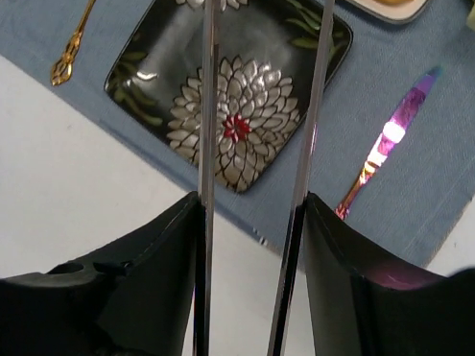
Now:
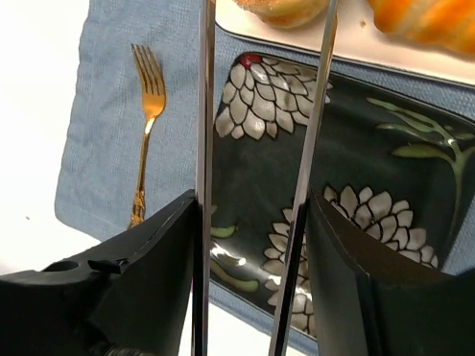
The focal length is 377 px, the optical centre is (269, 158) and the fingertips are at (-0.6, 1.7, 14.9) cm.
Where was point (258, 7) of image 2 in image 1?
out of view
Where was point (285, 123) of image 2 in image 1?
[220, 2]
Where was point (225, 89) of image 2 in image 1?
out of view
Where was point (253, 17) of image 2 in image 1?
out of view
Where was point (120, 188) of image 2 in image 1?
[59, 27]
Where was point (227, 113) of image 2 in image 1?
out of view
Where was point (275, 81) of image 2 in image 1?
out of view
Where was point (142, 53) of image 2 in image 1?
out of view
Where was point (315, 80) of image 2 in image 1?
out of view
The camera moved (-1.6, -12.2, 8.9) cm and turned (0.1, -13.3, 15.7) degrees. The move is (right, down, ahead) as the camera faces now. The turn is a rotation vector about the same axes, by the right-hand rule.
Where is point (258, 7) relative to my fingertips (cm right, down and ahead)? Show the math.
In image 1: out of view, so can't triangulate
Estimated depth ≈ 22.3 cm
Right of the camera = (x - centre x) · depth / focal length = (258 - 269) · 22.3 / 377 = -0.7 cm
Down from the camera = (y - centre y) · depth / focal length = (7 - 158) · 22.3 / 377 = -8.9 cm
Offset = (right, down, depth) - fingertips = (-0.7, -8.9, 22.3) - (-0.6, 1.7, 14.9) = (-0.1, -10.6, 7.4) cm
Between the fingers? no
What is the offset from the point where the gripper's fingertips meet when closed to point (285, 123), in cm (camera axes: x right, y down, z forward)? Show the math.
In image 1: (220, 2)
Lens distortion: small
Without the rotation = (220, 2) rotated by (-0.1, 13.3, -15.7) degrees = (267, 12)
Shift in y = 12 - 123 = -111 px
Pixels from centre = 12 - 158 = -146 px
Depth = (focal length · move down - pixels from centre · move ahead) / shift = (377 · (-12.2) - (-146) · 8.9) / (-111) = (-4599.4 - (-1299.4)) / (-111) = -3300 / (-111) = 29.7 cm
Right of the camera = (x - centre x) · depth / focal length = (285 - 269) · 29.7 / 377 = 1.3 cm
Down from the camera = (y - centre y) · depth / focal length = (123 - 158) · 29.7 / 377 = -2.8 cm
Offset = (right, down, depth) - fingertips = (1.3, -2.8, 29.7) - (-0.6, 1.7, 14.9) = (1.9, -4.5, 14.8) cm
Between the fingers? no
